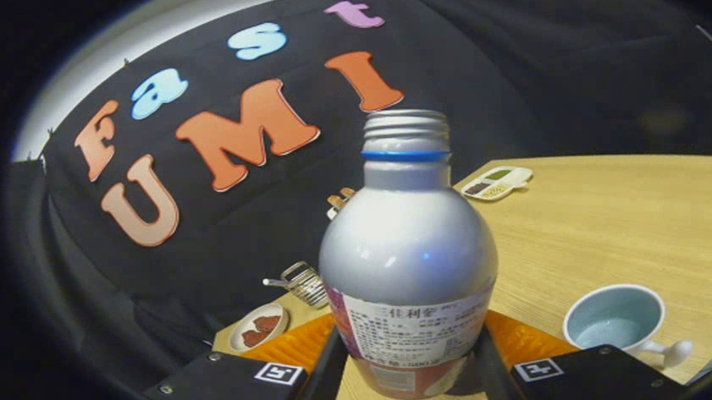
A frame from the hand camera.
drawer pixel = not in this picture
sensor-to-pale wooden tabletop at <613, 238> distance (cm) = 20.5
